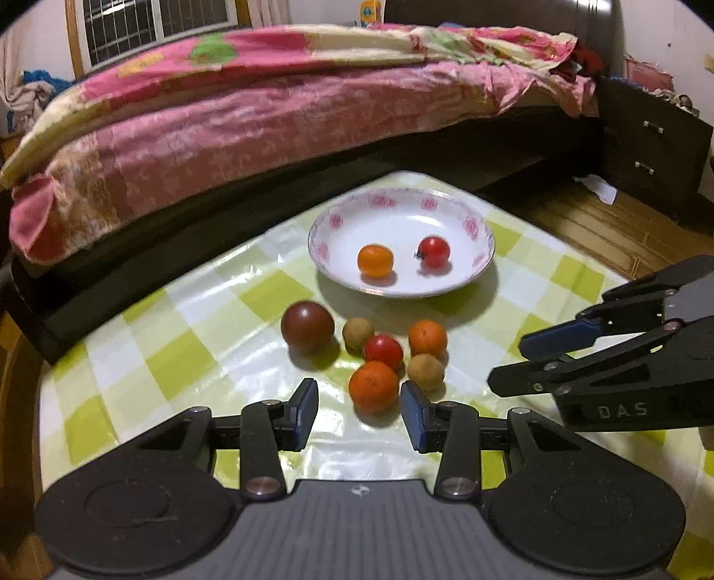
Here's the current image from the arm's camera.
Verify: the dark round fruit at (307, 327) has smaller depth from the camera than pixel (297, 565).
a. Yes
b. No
b
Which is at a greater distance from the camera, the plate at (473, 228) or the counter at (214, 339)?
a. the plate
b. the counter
a
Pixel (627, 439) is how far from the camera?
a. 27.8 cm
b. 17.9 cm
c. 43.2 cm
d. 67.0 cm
b
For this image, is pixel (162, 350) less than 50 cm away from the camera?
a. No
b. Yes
b
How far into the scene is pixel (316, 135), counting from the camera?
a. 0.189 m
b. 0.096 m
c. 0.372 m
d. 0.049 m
c
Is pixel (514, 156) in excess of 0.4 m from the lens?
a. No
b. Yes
b
